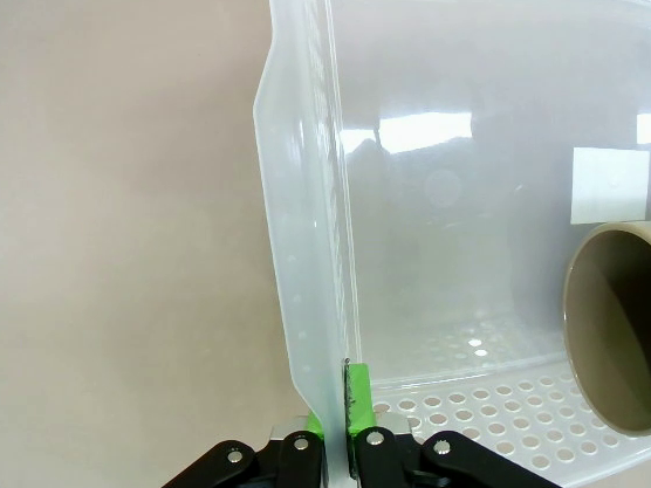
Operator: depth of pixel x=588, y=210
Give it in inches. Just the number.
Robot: 6.8
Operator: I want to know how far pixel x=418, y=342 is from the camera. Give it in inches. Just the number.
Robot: 7.6
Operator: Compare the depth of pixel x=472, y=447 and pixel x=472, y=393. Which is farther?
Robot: pixel x=472, y=393
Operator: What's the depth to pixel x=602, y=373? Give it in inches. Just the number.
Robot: 6.0
